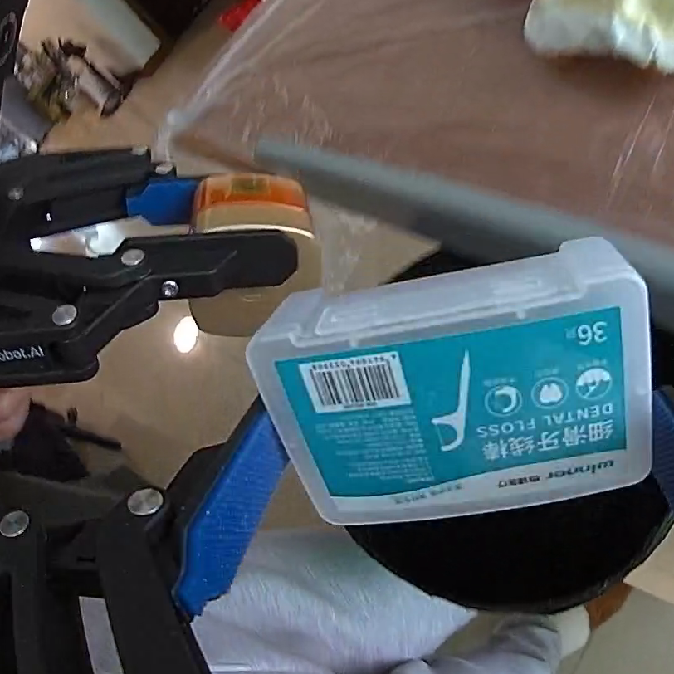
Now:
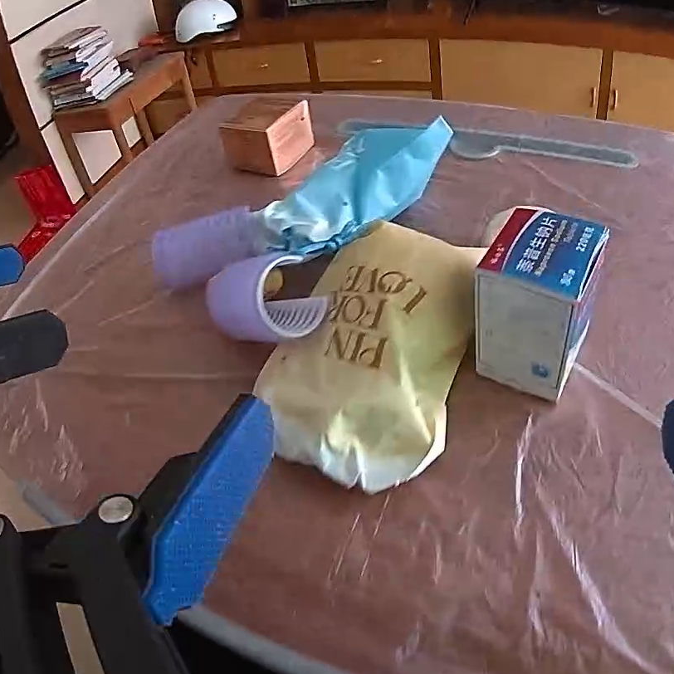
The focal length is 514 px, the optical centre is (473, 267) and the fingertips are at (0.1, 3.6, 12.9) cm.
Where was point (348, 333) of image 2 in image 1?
out of view
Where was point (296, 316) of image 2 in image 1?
out of view
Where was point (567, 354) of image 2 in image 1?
out of view
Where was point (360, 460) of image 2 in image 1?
[656, 35]
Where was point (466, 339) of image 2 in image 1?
out of view
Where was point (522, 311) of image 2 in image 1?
out of view
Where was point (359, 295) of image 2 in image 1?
out of view
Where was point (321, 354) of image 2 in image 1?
out of view
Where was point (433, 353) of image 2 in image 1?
out of view
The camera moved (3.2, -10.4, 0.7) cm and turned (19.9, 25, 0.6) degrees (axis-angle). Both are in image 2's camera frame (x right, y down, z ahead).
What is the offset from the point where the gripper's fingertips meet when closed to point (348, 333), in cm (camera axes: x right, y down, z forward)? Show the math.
Match in image 1: out of view, so can't triangulate
Depth by eye ~ 22.7 cm
Right of the camera ~ -5.7 cm
Down from the camera ~ 3.0 cm
Offset = (right, down, depth) - fingertips = (-5.7, 3.0, 22.7) - (0.1, 3.6, 12.9) = (-5.8, -0.6, 9.8) cm
Is that point where the fingertips would close? no
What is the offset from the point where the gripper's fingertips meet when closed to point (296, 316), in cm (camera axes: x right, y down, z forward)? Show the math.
Match in image 1: out of view, so can't triangulate
Depth by eye ~ 23.5 cm
Right of the camera ~ -8.4 cm
Down from the camera ~ 2.3 cm
Offset = (right, down, depth) - fingertips = (-8.4, 2.3, 23.5) - (0.1, 3.6, 12.9) = (-8.5, -1.3, 10.6) cm
Is that point where the fingertips would close? no
